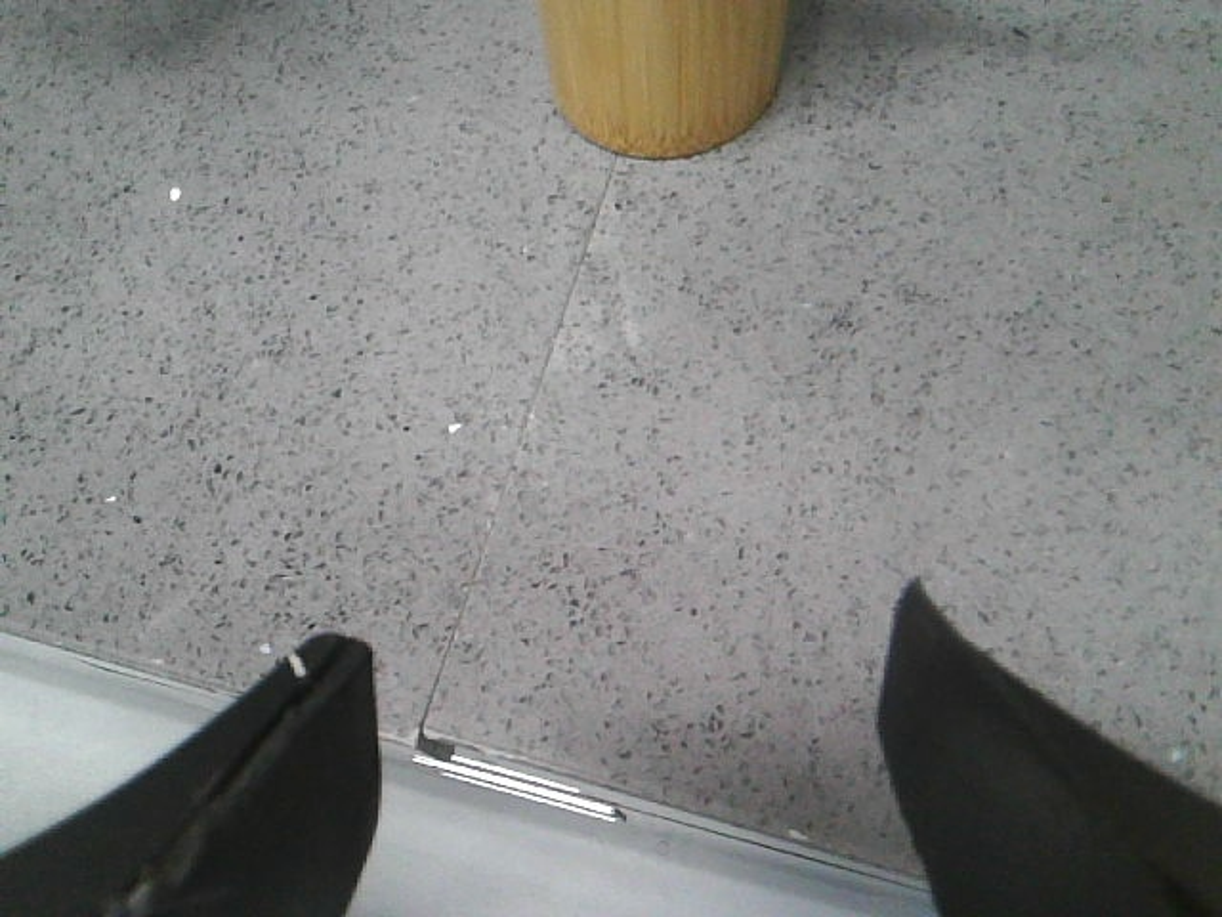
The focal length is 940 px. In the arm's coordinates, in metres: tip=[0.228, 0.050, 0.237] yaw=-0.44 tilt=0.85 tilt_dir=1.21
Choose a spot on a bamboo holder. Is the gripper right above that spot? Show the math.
Bamboo holder: at (655, 77)
Spot straight below the gripper: (679, 815)
Gap right in the picture: about 0.005 m, after correcting for the viewing angle (in raw pixels, the point is left of the landing spot)
Gap up in the picture: about 0.203 m
Picture right, in the arm's axes = (cos(yaw), sin(yaw)) = (cos(-0.44), sin(-0.44)) = (0.905, -0.426)
Picture up, in the arm's axes = (-sin(yaw), cos(yaw)) = (0.426, 0.905)
Move = gap right * picture right + gap up * picture up = 0.005 * (0.905, -0.426) + 0.203 * (0.426, 0.905) = (0.091, 0.182) m
New position = tip + move = (0.228, 0.050) + (0.091, 0.182) = (0.319, 0.232) m
Length of the move = sqrt(0.091^2 + 0.182^2) = 0.203 m
Lined up (within 0.02 m)? 0.203 >= 0.02, so no
